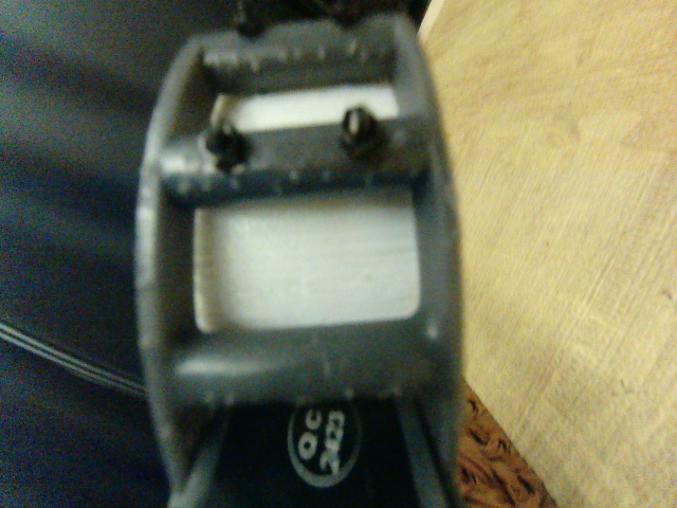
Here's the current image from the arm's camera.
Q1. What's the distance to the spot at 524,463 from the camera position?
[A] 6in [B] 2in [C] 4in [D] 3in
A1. [A] 6in

